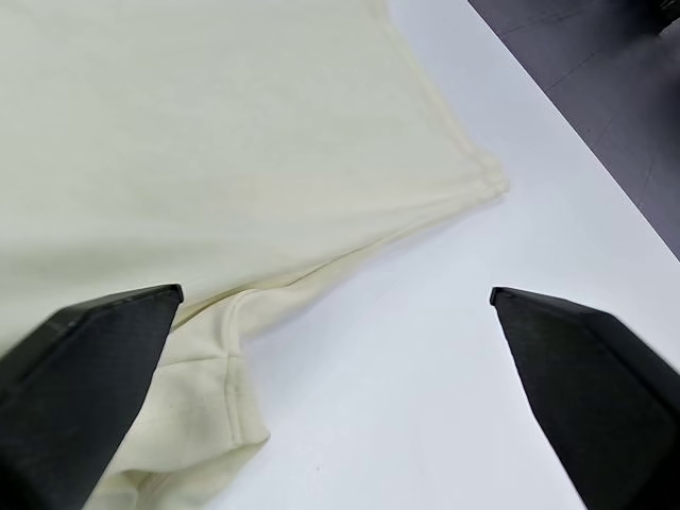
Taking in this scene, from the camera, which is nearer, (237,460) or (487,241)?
(237,460)

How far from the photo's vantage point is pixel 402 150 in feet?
0.737

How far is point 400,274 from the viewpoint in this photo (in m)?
0.187

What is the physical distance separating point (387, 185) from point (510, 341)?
0.138 metres

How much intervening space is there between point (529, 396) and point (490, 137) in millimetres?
256

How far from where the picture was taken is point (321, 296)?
160 mm

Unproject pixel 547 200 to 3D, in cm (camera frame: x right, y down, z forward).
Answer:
(18.0, -6.4, 28.0)

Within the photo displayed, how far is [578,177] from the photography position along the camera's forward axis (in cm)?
31.7

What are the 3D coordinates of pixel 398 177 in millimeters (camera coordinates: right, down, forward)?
(39, -63, 214)

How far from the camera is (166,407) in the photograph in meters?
0.113

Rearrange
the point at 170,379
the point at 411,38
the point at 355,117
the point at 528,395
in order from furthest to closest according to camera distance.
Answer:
the point at 411,38 > the point at 355,117 > the point at 170,379 > the point at 528,395

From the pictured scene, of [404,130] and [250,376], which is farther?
[404,130]

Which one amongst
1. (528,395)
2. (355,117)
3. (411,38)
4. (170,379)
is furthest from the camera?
(411,38)

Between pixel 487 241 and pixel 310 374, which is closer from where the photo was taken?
pixel 310 374

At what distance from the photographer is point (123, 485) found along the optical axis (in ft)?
0.332

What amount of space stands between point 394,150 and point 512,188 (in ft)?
0.372

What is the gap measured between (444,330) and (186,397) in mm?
135

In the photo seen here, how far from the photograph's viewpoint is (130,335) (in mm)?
77

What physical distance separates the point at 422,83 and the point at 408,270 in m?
0.171

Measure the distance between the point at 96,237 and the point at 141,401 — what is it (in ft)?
0.241

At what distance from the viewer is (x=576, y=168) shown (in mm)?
322

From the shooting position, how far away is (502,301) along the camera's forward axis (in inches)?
3.79

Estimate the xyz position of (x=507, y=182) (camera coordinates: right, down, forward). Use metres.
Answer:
(0.137, -0.075, 0.265)
